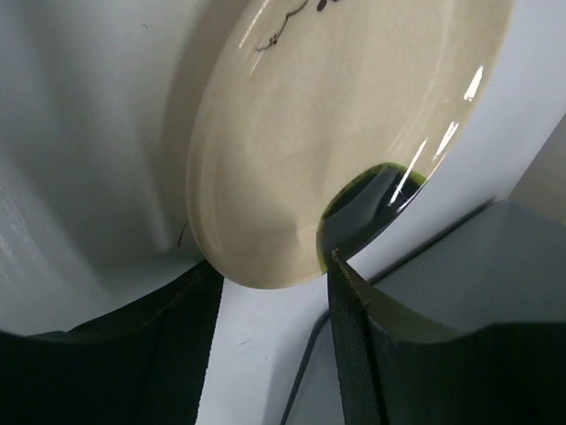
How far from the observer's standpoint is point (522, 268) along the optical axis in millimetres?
303

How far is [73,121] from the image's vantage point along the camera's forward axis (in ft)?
0.267

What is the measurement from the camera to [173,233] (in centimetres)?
12.2

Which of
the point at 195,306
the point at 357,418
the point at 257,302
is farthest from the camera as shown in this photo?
the point at 257,302

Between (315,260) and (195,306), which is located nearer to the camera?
(195,306)

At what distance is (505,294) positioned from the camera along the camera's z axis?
278mm

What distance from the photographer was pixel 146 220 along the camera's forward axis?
4.39 inches

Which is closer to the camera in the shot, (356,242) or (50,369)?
(50,369)

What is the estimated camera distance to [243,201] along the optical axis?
0.128m

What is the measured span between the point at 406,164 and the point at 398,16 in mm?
83

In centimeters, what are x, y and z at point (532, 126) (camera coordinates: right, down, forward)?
(23.6, -8.1, 33.4)

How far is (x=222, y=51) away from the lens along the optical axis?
94 millimetres

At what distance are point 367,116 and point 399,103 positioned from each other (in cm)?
2.1

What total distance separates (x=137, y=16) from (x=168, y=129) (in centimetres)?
2.8

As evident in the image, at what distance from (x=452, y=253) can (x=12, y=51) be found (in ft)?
1.087

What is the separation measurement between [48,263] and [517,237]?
378 millimetres

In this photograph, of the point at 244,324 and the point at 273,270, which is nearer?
the point at 273,270

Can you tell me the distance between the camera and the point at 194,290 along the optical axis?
0.103 meters

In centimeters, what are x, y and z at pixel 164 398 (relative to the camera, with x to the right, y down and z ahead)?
(-2.6, 4.1, 7.9)

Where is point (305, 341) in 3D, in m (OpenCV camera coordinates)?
(0.018, 0.103, 0.285)

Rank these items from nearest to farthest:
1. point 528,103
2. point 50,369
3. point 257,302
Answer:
point 50,369 < point 257,302 < point 528,103

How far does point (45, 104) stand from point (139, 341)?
5.3 centimetres

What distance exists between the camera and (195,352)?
10.4 cm
